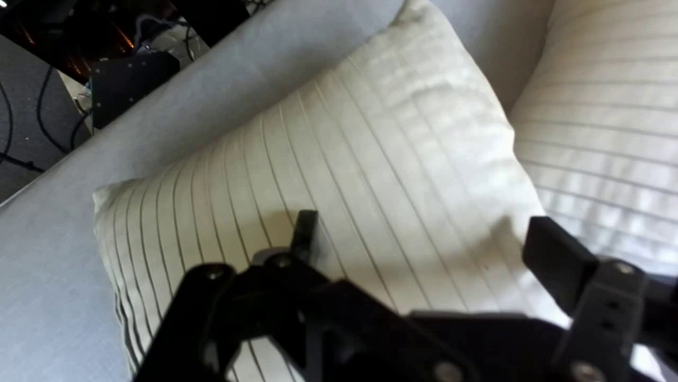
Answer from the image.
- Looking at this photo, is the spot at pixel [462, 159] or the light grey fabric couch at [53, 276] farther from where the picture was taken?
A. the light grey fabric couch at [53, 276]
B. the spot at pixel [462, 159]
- A.
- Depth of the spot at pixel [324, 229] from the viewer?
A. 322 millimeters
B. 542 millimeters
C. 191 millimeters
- C.
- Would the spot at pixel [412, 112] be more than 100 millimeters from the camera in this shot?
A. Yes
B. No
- A.
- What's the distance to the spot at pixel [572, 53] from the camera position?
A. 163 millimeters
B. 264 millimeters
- B.
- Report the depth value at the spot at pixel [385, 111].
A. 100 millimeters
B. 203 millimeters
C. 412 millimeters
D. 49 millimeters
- B.
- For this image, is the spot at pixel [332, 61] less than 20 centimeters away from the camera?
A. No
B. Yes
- A.
